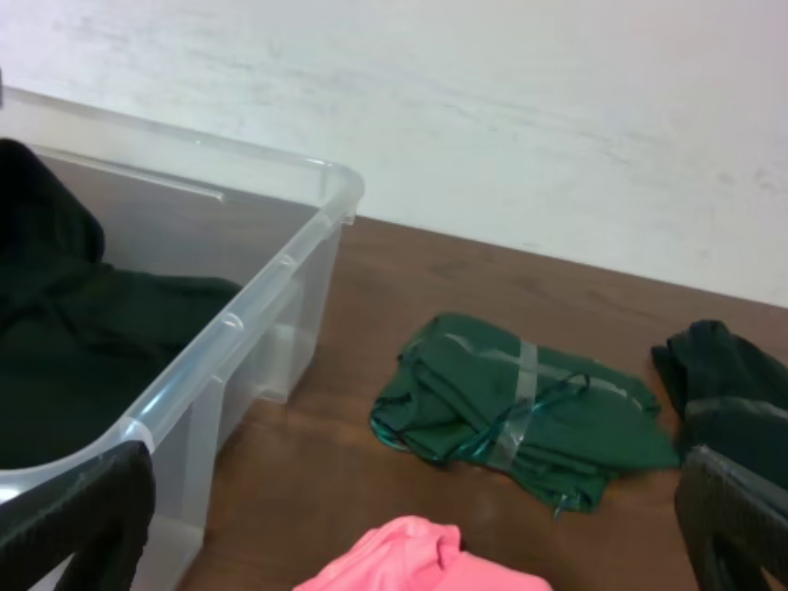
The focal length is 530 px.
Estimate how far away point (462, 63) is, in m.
0.533
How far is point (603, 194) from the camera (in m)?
0.582
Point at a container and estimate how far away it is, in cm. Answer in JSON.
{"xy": [212, 206], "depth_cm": 36.4}
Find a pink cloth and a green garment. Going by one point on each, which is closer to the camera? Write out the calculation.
Pink cloth: pixel (406, 557), depth ≈ 23.2 cm
Green garment: pixel (445, 404), depth ≈ 31.6 cm
Compare the depths: 23.2 < 31.6
Answer: pink cloth
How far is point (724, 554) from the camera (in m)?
0.083
